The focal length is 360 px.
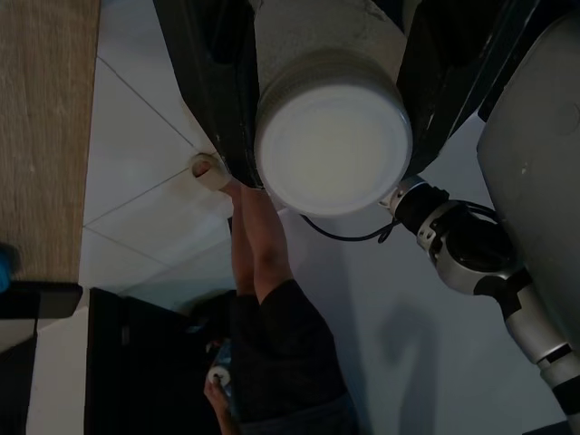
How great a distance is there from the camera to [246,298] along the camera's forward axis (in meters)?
0.972

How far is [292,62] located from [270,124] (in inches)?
0.72

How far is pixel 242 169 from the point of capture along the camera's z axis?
0.291 feet

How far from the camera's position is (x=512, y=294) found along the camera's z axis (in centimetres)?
34.1

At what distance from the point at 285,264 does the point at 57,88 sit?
80.2 centimetres

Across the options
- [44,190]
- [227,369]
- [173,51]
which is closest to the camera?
[173,51]

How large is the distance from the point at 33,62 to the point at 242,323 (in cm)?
82.4

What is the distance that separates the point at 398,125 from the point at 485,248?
31.4 centimetres

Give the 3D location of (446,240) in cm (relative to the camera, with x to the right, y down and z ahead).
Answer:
(15.6, 1.5, 36.1)

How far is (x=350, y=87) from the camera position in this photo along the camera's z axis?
0.070 m

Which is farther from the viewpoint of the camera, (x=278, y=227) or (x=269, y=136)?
(x=278, y=227)

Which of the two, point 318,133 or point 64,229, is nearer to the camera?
point 318,133

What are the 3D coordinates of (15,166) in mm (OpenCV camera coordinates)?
(-193, -42, 248)

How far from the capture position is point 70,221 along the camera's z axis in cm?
31.3

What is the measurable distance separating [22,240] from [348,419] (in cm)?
81.0

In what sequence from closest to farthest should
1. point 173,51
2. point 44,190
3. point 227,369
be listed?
point 173,51 → point 44,190 → point 227,369

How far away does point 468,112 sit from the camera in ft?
0.245

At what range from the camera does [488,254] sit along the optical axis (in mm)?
338

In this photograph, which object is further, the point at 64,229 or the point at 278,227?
the point at 278,227

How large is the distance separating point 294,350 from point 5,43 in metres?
0.818

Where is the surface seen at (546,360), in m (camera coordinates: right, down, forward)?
(0.232, 0.123, 0.325)

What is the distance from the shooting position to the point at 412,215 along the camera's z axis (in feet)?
1.307

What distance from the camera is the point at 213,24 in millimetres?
60
